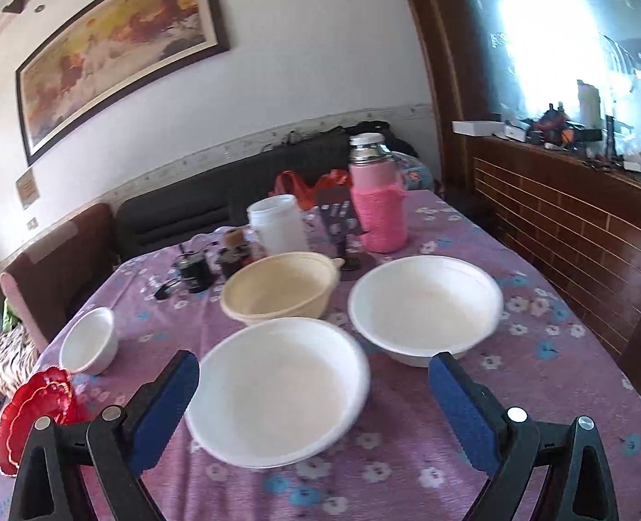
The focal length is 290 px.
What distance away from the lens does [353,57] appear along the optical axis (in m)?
1.411

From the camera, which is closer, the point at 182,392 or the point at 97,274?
the point at 182,392

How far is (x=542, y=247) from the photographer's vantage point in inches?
30.24

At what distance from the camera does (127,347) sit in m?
0.353

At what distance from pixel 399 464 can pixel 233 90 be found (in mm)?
1815

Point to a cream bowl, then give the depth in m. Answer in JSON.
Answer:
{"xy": [281, 287], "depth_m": 0.387}

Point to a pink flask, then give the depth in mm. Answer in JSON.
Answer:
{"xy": [378, 202], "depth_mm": 402}

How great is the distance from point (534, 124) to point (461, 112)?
40.2cm

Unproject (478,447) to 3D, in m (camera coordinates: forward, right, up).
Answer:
(0.059, 0.046, -0.053)

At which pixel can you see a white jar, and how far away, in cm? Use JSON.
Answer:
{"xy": [276, 225], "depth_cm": 43.8}

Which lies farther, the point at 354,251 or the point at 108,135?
the point at 108,135

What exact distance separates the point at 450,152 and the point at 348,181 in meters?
0.729

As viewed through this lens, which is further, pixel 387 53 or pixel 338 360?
pixel 387 53

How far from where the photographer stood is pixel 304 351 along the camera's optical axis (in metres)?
0.257

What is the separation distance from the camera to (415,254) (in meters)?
0.419

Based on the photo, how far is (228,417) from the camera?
212mm

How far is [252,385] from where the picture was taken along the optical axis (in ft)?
0.810

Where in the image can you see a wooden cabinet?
(573, 239)

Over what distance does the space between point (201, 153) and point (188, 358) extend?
176.2 cm

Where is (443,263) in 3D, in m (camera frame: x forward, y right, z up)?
(0.304, 0.140, -0.003)

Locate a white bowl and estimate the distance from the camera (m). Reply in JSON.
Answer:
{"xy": [276, 382], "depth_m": 0.251}

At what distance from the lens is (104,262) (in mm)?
1410
